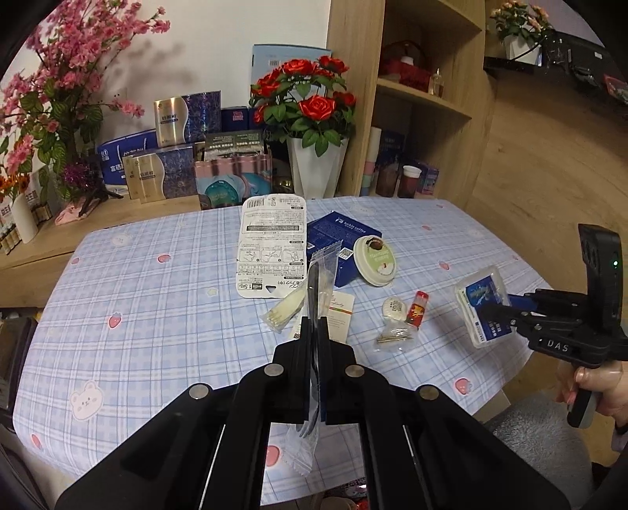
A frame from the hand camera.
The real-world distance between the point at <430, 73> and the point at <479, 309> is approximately 900mm.
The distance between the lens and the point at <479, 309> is 196mm.
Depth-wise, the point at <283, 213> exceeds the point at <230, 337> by 90mm.
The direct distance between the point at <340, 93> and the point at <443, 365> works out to 661mm.
